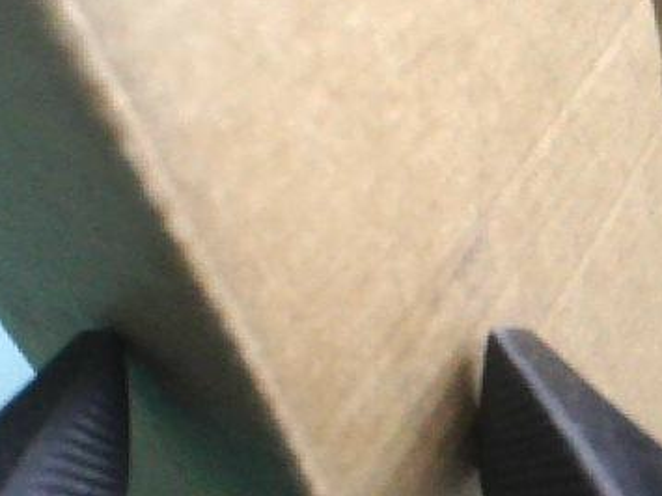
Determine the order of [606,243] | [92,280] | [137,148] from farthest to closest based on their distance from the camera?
1. [606,243]
2. [92,280]
3. [137,148]

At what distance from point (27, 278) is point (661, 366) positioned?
118 mm

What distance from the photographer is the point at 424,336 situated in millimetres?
118

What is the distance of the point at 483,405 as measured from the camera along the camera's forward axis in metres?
0.118

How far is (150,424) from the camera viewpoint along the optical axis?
142mm

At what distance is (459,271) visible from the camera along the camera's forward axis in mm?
123

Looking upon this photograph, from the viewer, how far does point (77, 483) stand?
3.82 inches

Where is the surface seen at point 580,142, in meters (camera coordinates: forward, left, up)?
(0.144, -0.039, 0.017)

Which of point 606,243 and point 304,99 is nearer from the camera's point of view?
point 304,99

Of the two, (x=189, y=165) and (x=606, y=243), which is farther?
(x=606, y=243)

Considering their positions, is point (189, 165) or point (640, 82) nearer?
point (189, 165)

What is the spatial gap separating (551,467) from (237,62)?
50 millimetres

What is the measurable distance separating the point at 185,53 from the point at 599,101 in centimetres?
8.6

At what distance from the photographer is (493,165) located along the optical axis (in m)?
0.125

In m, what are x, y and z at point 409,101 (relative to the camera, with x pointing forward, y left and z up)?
(0.109, -0.009, 0.017)

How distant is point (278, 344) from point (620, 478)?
3.5cm

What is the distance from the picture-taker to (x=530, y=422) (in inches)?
3.97

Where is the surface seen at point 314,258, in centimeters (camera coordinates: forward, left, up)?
(10.0, 0.2, -0.1)

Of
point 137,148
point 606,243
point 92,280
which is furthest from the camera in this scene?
point 606,243

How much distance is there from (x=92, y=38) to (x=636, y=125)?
0.112 m

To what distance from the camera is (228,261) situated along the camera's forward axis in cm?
9.1

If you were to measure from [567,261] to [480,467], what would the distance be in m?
0.039

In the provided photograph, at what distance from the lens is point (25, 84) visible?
8.5 centimetres
